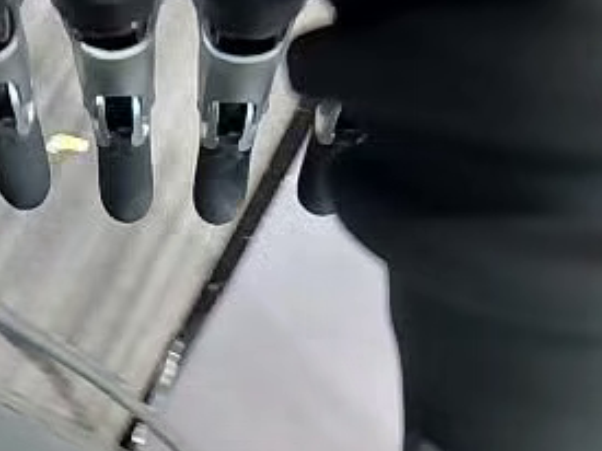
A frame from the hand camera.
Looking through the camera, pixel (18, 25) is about 5.7 in away.
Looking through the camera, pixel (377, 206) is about 2.7 in away.
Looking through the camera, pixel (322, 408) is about 35.7 in away.
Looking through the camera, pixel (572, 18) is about 2.1 in away.
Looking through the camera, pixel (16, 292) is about 30.1 in away.
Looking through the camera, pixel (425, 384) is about 3.1 in away.
